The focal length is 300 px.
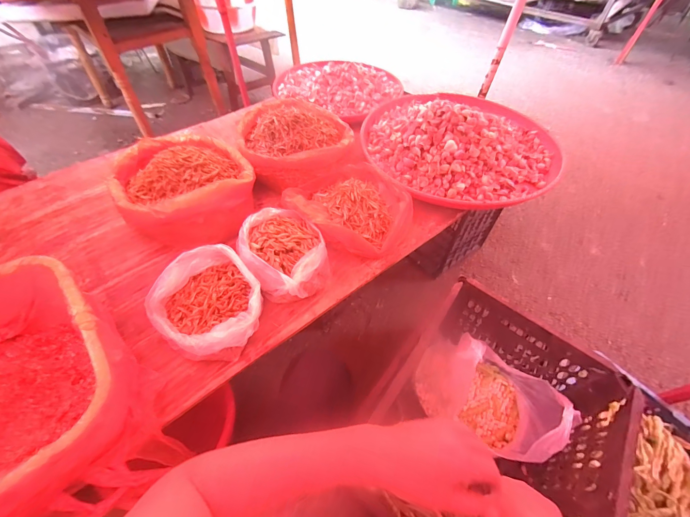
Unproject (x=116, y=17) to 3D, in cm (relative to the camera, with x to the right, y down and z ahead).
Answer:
(-102.7, -108.3, 135.6)

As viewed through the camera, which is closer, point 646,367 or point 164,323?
point 164,323

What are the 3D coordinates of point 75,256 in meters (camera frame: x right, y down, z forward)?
(-0.635, -0.004, 0.712)

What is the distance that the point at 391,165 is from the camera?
0.88 m

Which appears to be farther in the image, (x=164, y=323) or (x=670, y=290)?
(x=670, y=290)

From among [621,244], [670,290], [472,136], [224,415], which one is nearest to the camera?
[224,415]

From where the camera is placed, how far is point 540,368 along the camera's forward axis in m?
0.59

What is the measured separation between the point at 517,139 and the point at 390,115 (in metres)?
0.42

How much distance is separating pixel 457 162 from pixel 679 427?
36.46 inches

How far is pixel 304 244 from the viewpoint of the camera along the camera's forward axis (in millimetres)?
677

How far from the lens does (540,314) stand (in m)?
1.14

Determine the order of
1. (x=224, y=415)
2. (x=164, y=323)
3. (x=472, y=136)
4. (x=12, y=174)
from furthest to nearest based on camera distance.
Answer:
(x=12, y=174) > (x=472, y=136) > (x=224, y=415) > (x=164, y=323)

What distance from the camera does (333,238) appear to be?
70.8cm

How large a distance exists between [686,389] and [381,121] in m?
1.15

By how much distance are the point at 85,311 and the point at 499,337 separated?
2.461ft

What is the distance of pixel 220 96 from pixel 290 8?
0.63 m

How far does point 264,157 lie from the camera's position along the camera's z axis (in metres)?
0.79

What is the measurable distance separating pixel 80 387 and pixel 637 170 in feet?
8.09

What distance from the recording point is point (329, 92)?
112.1cm

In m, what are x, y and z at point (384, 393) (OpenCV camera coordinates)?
(0.087, 0.300, 0.671)

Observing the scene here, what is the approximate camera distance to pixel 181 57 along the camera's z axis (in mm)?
2186

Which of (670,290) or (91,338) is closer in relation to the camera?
(91,338)

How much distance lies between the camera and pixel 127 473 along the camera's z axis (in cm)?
47.0
